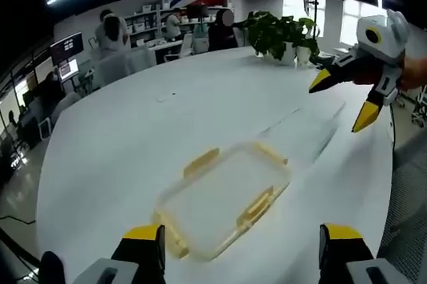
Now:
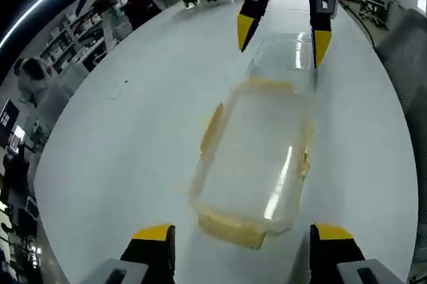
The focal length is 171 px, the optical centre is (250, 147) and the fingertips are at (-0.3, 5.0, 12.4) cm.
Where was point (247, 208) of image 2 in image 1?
[187, 227]
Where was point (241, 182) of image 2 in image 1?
[196, 209]
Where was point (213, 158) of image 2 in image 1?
[189, 184]
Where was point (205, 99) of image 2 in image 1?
[216, 137]
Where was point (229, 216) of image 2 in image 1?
[175, 227]
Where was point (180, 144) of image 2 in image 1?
[176, 162]
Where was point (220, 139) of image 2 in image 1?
[205, 173]
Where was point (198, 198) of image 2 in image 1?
[162, 204]
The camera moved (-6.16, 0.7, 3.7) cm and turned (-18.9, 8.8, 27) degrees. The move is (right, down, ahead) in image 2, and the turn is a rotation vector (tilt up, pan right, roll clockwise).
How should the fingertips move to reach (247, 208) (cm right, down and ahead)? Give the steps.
Match in image 1: (187, 227)
Lens distortion: significant, but it mostly cancels in the depth
With the camera's turn undone = (187, 227) rotated by (18.9, -8.8, -27) degrees = (194, 193)
Disparity in x = 194 - 247 = -53 px
Pixels from centre = 194 - 250 = -56 px
Depth = (focal length × move right - pixels from centre × move ahead) / disparity = (171 × (-6.16) - (-56) × 3.7) / (-53) = (-1053.36 - (-207.2)) / (-53) = -846.16 / (-53) = 16.0 cm
Right of the camera ≈ -0.3 cm
Down from the camera ≈ 6.0 cm
Offset = (right, down, depth) - fingertips = (-0.3, 6.0, 16.0) - (-0.3, 5.0, 12.4) = (0.0, 1.0, 3.6) cm
Is that point where the fingertips would close? no
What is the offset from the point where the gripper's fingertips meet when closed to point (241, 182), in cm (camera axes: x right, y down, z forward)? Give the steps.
Match in image 1: (196, 209)
Lens distortion: small
With the camera's turn undone = (196, 209) rotated by (18.9, -8.8, -27) degrees = (193, 176)
Disparity in x = 193 - 241 = -48 px
Pixels from centre = 193 - 250 = -57 px
Depth = (focal length × move right - pixels from centre × move ahead) / disparity = (171 × (-6.16) - (-57) × 3.7) / (-48) = (-1053.36 - (-210.9)) / (-48) = -842.46 / (-48) = 17.6 cm
Right of the camera = (x - centre x) × depth / focal length = (241 - 250) × 17.6 / 171 = -0.9 cm
Down from the camera = (y - centre y) × depth / focal length = (182 - 147) × 17.6 / 171 = 3.6 cm
Offset = (right, down, depth) - fingertips = (-0.9, 3.6, 17.6) - (-0.3, 5.0, 12.4) = (-0.6, -1.4, 5.2) cm
Is that point where the fingertips would close? no
